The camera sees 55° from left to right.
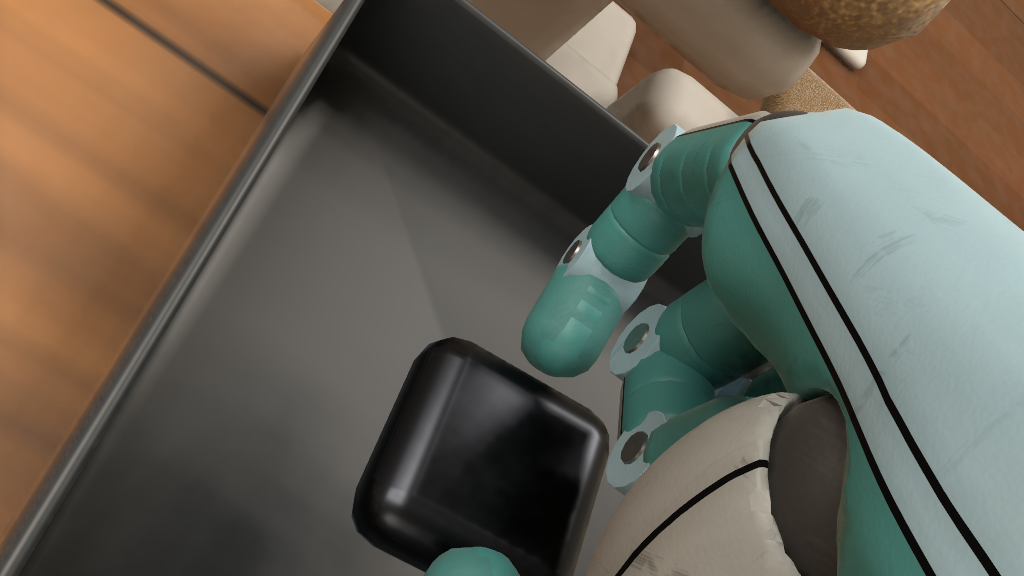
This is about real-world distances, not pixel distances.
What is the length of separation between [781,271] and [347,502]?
13.9 centimetres

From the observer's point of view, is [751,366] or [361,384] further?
[361,384]

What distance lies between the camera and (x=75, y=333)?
0.206m

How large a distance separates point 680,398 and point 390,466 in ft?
0.176

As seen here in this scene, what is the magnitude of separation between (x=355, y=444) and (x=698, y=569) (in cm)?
14.1

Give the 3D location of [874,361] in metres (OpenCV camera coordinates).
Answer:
(0.034, 0.007, 0.093)

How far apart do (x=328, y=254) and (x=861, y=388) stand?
0.169m

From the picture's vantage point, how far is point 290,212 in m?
0.240

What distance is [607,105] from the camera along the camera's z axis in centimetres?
155.0

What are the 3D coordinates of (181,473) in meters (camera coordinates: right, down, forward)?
(-0.069, 0.039, 0.204)

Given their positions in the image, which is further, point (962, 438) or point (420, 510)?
point (420, 510)

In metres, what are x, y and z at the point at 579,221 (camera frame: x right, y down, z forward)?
(0.020, -0.020, 0.290)

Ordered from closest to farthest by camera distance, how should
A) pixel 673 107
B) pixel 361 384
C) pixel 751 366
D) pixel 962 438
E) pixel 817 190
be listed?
pixel 962 438 → pixel 817 190 → pixel 751 366 → pixel 361 384 → pixel 673 107

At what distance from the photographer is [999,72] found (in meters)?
2.658

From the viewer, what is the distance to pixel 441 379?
0.615 ft

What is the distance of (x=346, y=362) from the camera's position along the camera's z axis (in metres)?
0.235

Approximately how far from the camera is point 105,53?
0.231m

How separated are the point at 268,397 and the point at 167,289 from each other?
0.048 m

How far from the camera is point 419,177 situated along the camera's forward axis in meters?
0.266

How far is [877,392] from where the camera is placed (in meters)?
0.090

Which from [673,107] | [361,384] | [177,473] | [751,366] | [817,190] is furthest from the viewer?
[673,107]

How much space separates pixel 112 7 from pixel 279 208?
6.2cm
